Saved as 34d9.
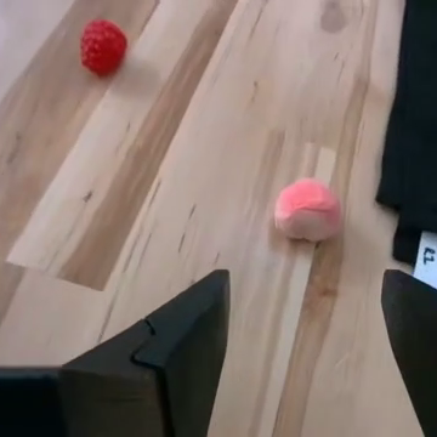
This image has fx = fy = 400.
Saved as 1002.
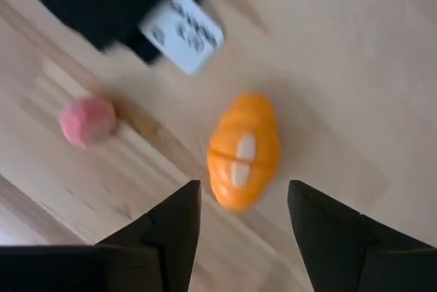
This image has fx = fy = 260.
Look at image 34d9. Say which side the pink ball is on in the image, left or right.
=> right
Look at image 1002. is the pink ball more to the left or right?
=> left
